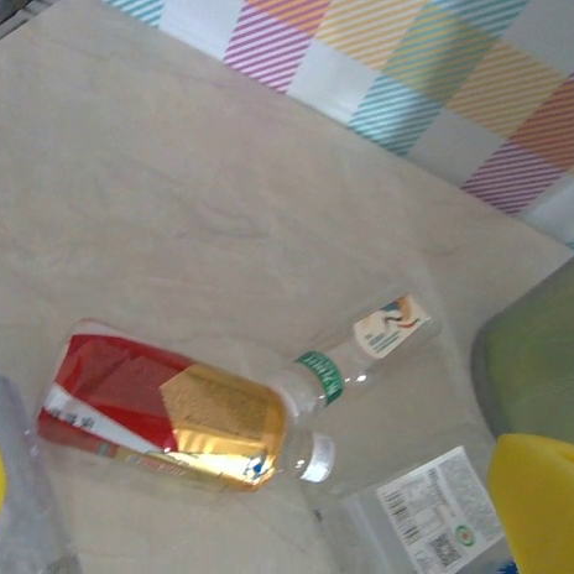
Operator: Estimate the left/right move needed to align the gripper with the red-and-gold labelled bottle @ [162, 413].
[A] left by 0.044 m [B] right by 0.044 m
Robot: [A] left by 0.044 m
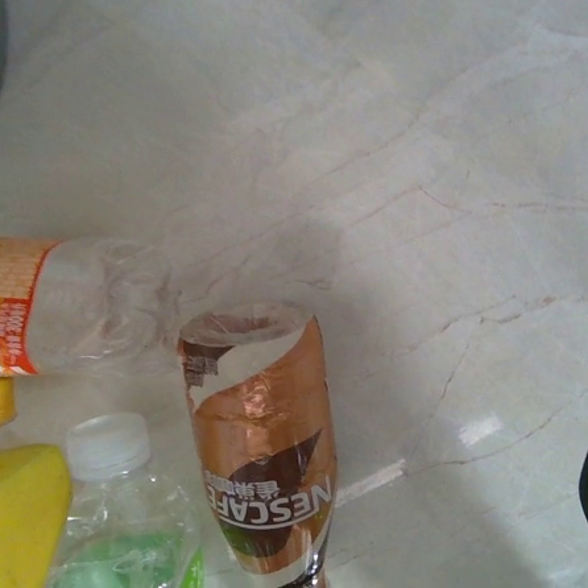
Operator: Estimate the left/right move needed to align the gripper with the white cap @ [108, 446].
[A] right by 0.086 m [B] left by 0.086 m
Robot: [B] left by 0.086 m
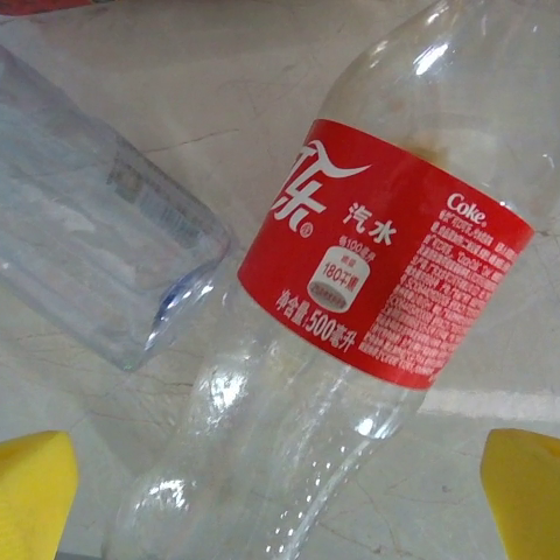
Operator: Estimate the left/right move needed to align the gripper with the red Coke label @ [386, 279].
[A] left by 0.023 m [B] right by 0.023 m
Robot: [B] right by 0.023 m
